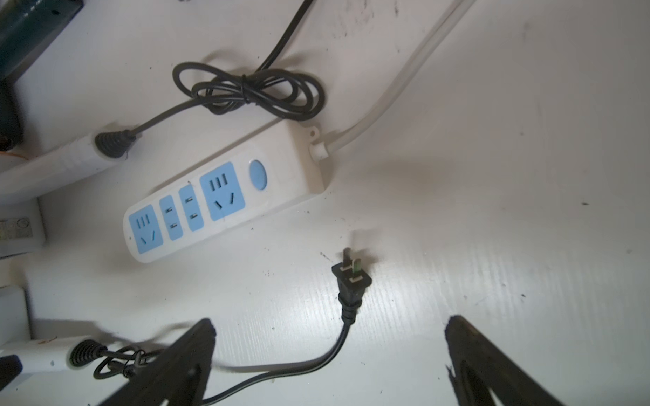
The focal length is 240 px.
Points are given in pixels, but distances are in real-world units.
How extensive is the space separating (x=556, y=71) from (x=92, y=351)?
1.557 feet

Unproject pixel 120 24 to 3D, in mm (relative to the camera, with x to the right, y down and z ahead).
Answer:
(-210, -170, 239)

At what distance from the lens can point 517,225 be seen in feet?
0.473

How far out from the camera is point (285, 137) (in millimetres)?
161

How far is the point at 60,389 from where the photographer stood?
0.308m

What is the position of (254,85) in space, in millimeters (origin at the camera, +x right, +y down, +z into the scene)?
(-53, -84, 178)

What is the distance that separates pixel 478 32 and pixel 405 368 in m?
0.215

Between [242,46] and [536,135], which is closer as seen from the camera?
[536,135]

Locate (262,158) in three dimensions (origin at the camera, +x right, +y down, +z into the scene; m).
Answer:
(-0.044, -0.030, 0.167)

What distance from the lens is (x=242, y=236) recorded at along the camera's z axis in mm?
208

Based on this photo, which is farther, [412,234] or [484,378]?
[412,234]

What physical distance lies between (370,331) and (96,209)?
0.316 metres

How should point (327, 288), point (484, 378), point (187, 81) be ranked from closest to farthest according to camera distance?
1. point (484, 378)
2. point (327, 288)
3. point (187, 81)

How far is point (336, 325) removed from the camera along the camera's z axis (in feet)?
0.611

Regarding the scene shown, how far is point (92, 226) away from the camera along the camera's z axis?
0.270 meters

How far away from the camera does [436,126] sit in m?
0.155

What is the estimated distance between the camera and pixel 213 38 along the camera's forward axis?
20.5 centimetres

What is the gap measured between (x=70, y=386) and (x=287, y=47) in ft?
1.488

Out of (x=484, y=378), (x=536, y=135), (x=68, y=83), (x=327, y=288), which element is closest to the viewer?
(x=484, y=378)

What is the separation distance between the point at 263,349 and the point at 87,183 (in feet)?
0.870

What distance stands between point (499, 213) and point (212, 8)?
0.887 ft

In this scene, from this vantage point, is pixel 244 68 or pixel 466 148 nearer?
pixel 466 148

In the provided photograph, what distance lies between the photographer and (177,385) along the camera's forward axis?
0.079 m
